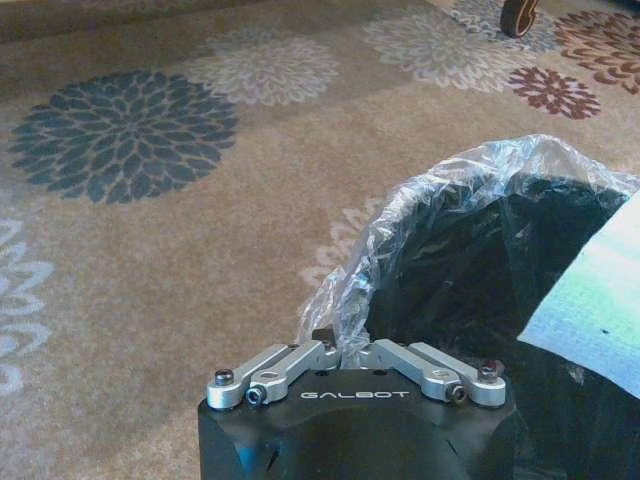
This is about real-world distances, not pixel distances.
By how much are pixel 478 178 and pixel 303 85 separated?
0.725 meters

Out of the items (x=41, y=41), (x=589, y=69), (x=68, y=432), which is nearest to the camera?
(x=68, y=432)

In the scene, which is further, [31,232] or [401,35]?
[401,35]

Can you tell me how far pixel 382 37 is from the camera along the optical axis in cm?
102.1

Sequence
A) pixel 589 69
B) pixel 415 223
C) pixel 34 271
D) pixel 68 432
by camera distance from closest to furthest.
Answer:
1. pixel 415 223
2. pixel 68 432
3. pixel 34 271
4. pixel 589 69

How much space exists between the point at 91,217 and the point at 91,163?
122 millimetres

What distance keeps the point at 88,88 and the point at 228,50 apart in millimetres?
314

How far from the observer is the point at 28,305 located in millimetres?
492

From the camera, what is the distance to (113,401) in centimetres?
43.4

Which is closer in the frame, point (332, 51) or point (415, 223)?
point (415, 223)

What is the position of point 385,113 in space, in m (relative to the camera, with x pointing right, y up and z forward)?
(0.132, 0.274, 0.817)

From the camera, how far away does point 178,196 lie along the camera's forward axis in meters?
0.625

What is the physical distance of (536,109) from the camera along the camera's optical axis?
2.899ft

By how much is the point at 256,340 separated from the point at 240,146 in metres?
0.374

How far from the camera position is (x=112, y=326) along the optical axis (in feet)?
1.596

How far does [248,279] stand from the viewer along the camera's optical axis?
54.5 centimetres

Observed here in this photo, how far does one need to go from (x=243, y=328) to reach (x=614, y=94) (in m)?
1.050

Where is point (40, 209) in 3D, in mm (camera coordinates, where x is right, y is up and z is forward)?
(-420, 54, 584)

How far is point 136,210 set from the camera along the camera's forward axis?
0.600 metres

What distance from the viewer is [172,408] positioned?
43.6cm

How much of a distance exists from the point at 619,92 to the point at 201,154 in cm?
101.1

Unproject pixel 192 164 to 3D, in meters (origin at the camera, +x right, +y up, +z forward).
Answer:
(-0.221, 0.138, 0.671)

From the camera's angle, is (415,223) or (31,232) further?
(31,232)
